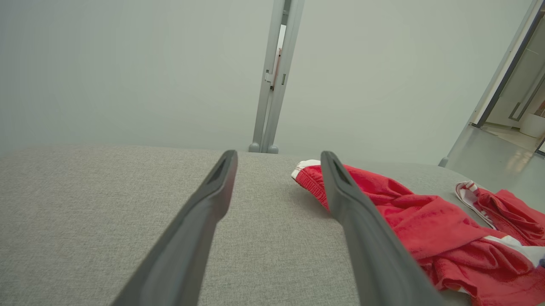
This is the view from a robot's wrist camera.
> In the actual world, point (80,287) is how far from point (296,18)?
27.6 inches
> Checking: how far is point (81,187) from point (75,140)?
20.4 inches
> So which is further, point (75,140) or point (130,189)?
Point (75,140)
> Range to point (80,287)?
6.5 inches
